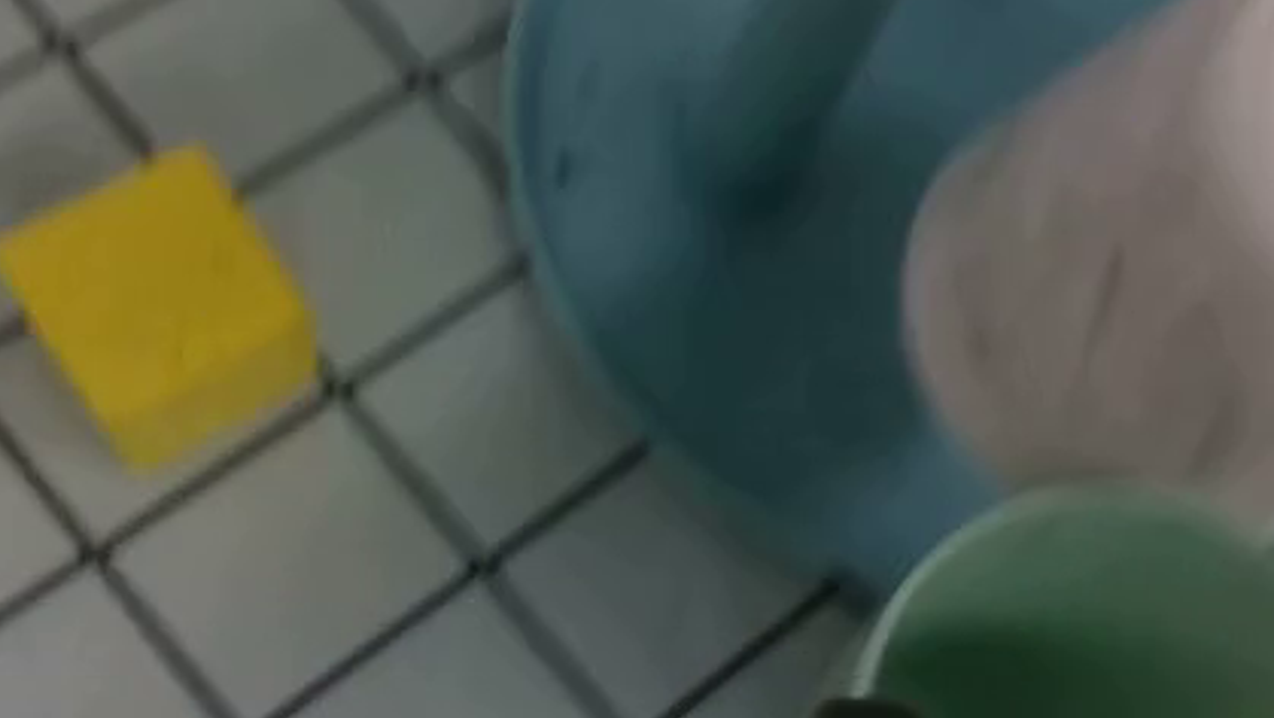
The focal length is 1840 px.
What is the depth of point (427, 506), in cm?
34.6
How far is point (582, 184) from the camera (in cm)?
37.0
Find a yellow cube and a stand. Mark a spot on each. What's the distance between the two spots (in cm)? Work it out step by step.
Yellow cube: at (162, 305), depth ≈ 31.2 cm
Stand: at (664, 241), depth ≈ 37.1 cm
Difference in the image plane ≈ 8.5 cm
Depth difference = 37.1 - 31.2 = 5.9 cm
Straight-line distance = √(difference in the image plane² + depth difference²) = √(8.5² + 5.9²) = 10.3 cm
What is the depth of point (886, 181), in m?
0.39
